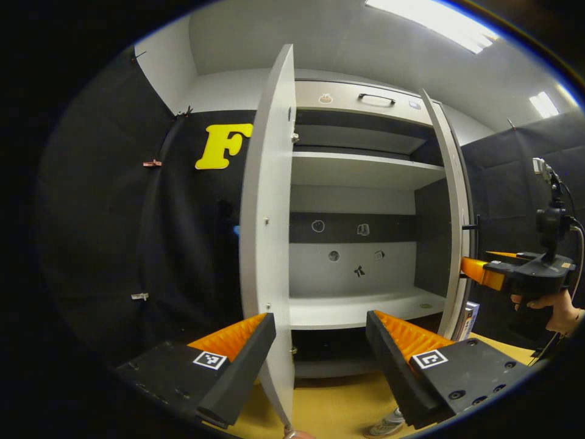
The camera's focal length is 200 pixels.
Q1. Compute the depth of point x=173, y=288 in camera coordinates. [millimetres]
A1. 765

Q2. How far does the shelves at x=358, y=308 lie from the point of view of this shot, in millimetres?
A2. 490

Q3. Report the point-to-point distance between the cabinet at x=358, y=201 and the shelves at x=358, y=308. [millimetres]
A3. 420

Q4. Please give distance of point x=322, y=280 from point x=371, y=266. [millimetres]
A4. 191

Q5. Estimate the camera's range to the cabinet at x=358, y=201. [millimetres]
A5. 680

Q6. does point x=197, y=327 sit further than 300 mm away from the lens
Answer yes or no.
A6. yes

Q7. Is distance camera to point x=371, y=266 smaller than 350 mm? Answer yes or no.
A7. no

